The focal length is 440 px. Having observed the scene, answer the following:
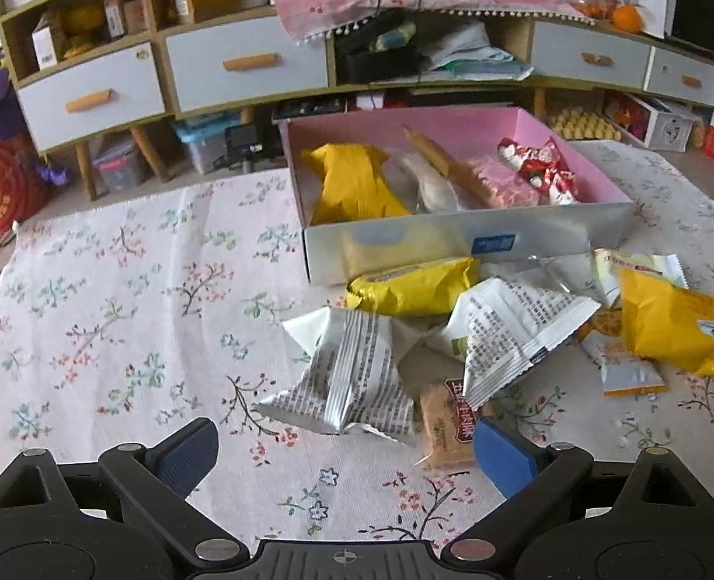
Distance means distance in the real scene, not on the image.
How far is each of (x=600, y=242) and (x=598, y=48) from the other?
109.6cm

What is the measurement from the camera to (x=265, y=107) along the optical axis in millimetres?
1022

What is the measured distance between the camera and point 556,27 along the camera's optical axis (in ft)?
3.08

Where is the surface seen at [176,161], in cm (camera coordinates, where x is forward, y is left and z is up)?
(109.0, 49.1, 35.8)

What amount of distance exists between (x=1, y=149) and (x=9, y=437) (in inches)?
43.98

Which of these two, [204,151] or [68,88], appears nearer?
[68,88]

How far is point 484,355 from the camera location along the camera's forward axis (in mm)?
192

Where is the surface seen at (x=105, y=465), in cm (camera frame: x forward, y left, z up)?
(7.7, 5.4, -3.7)

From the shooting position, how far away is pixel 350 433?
0.21 metres

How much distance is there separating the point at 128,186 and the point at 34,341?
3.075 ft

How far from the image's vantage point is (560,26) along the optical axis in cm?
93.7

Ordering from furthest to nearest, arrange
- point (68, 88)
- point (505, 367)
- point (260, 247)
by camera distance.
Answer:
point (68, 88), point (260, 247), point (505, 367)

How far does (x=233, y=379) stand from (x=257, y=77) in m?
0.89

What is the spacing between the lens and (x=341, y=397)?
0.20 m

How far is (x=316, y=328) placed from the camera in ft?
0.69

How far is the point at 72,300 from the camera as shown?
0.956 ft

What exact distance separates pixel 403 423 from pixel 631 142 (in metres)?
1.53

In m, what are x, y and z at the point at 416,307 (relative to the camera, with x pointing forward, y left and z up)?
(0.235, -0.032, -0.010)

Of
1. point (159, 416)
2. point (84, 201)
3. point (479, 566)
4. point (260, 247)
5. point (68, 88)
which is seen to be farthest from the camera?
point (84, 201)

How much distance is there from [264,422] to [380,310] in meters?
0.09

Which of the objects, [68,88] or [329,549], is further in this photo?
[68,88]

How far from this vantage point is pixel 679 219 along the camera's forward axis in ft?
1.16
